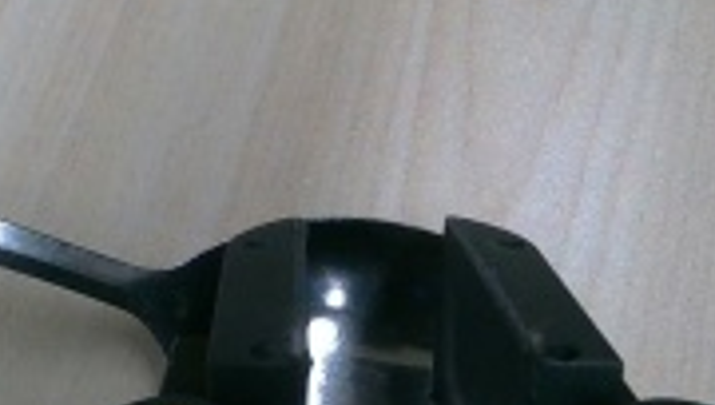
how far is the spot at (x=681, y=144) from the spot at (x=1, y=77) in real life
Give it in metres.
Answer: 0.102 m
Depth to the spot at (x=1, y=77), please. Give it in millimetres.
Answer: 125 mm
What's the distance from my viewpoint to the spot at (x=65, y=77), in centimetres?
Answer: 12.6 cm
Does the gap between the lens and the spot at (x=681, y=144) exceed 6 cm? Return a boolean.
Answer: true
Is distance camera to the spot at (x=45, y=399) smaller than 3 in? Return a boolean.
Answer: false
